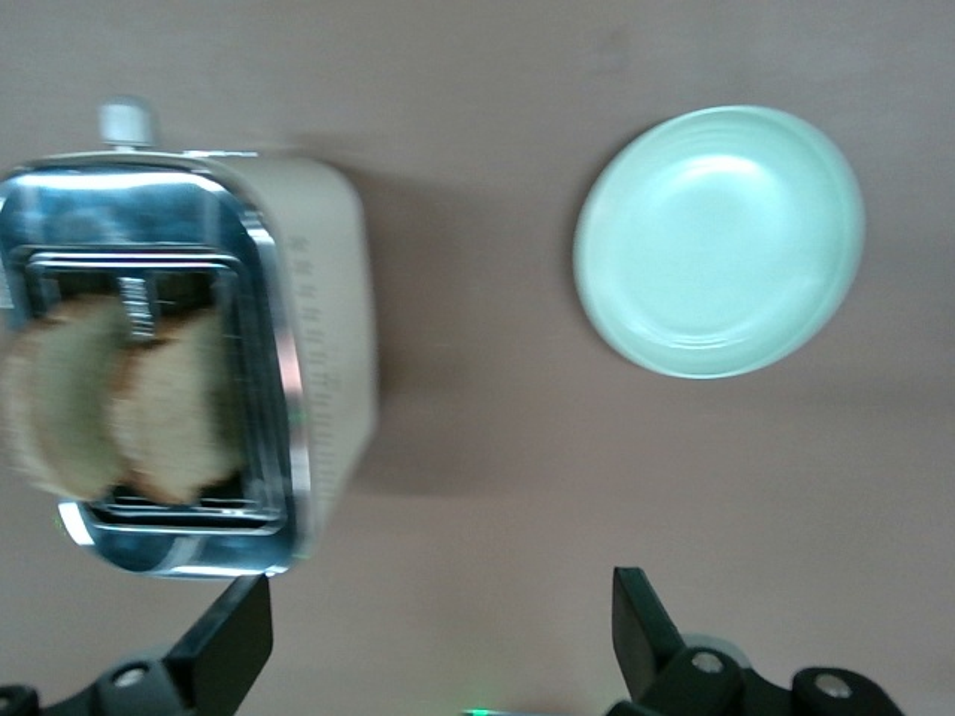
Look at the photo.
If the goal is to get the mint-green plate at (718, 249) nearer the photo's vertical midline, should I tap its right or left side?

Right.

Drag the bread slice at (61, 364) horizontally toward the nearest side edge of the frame. Which of its sides is at the front, right or left?

Left.

